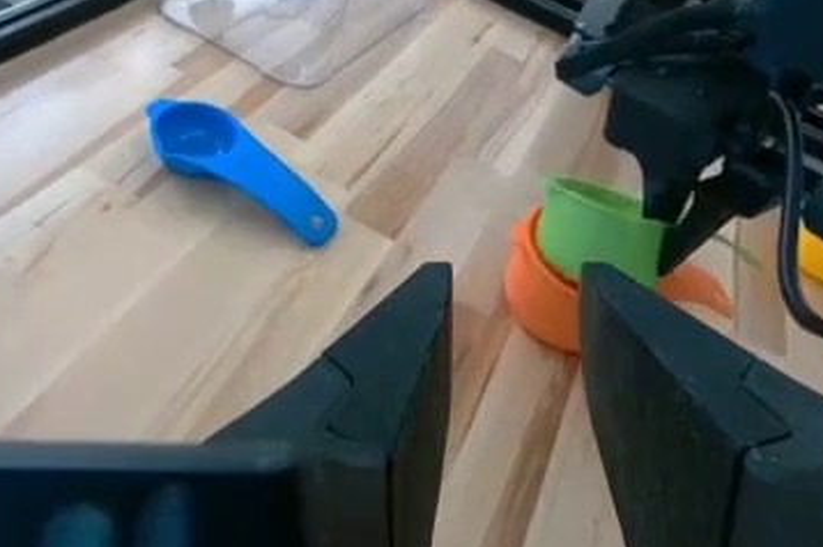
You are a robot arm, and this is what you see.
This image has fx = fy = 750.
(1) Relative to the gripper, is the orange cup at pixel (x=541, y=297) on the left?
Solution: no
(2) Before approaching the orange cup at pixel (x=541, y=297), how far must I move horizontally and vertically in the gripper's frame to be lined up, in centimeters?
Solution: right by 3.6 cm, down by 15.7 cm
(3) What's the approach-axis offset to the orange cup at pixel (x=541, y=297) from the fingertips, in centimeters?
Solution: 27.6 cm
